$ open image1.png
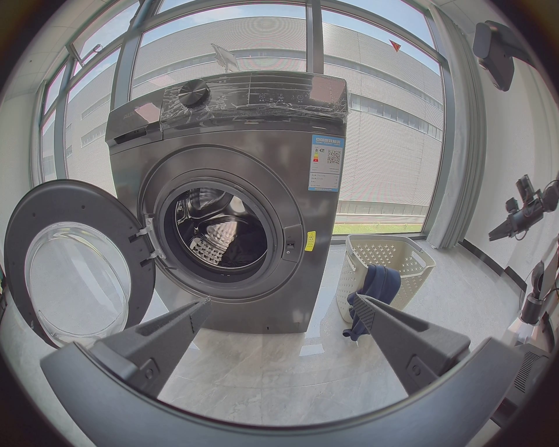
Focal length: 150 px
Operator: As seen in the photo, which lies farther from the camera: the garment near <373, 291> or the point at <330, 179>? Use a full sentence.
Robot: Checking the garment near <373, 291> against the point at <330, 179>, the farther from the camera turns out to be the garment near <373, 291>.
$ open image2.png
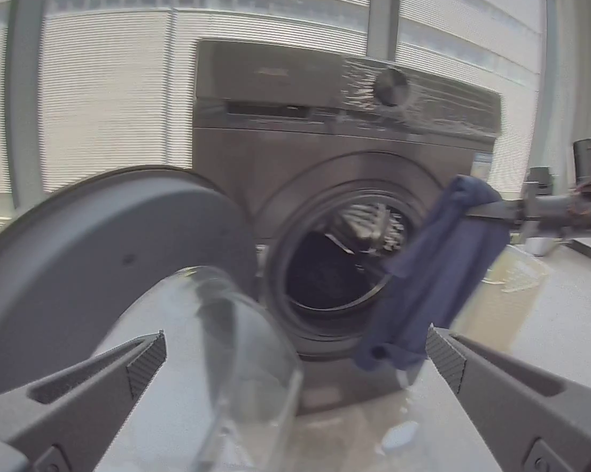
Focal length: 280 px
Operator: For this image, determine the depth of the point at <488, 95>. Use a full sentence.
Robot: The z-distance from the camera to the point at <488, 95> is 42.7 centimeters.
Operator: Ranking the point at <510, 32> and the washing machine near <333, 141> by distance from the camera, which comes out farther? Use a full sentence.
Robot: Measured from the camera, the farther of the point at <510, 32> and the washing machine near <333, 141> is the point at <510, 32>.
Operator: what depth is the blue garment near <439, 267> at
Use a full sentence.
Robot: The z-distance from the camera to the blue garment near <439, 267> is 36.5 centimeters.
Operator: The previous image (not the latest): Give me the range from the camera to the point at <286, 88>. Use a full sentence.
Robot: The distance between the camera and the point at <286, 88> comes out to 21.5 centimeters.
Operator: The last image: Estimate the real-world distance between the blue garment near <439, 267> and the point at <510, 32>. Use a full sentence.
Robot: The blue garment near <439, 267> and the point at <510, 32> sit about 191.6 centimeters from each other.
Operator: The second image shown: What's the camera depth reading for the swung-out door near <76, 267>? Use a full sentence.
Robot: The swung-out door near <76, 267> lies at roughly 11.8 centimeters from the camera.
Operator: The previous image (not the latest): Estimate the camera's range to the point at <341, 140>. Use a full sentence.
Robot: Along the camera's viewing axis, the point at <341, 140> is 25.8 centimeters out.
